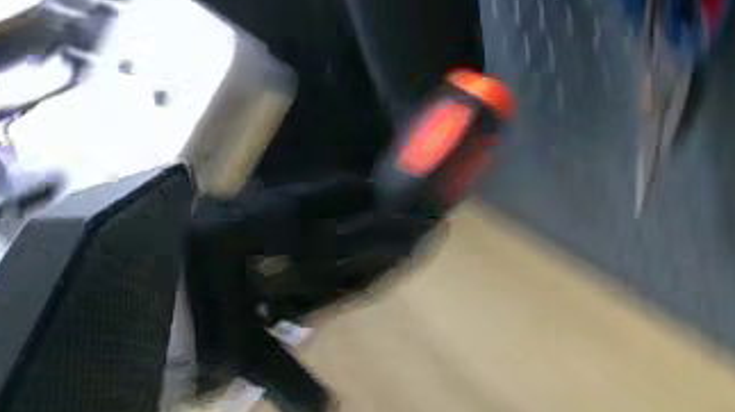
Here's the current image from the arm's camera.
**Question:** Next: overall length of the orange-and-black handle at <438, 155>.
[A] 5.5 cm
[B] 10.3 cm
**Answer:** A

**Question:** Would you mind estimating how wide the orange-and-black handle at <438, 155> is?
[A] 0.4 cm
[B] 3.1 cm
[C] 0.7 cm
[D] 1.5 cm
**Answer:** B

